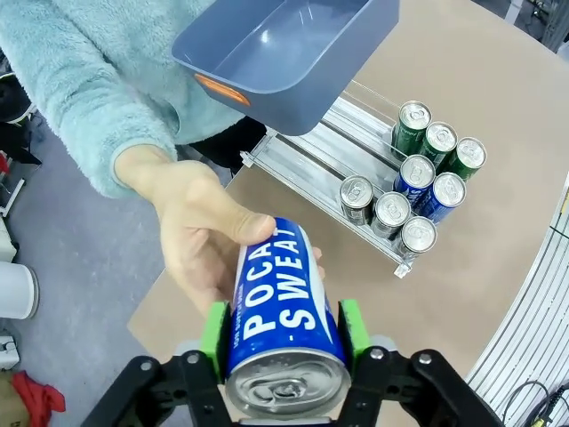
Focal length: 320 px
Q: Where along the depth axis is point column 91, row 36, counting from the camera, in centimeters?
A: approximately 35.6 cm
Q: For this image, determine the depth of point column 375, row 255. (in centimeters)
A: approximately 55.3 cm
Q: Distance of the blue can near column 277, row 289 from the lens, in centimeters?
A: approximately 13.4 cm
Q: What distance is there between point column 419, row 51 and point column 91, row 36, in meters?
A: approximately 0.665 m
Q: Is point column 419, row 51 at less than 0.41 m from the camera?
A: no
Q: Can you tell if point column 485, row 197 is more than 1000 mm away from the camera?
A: no
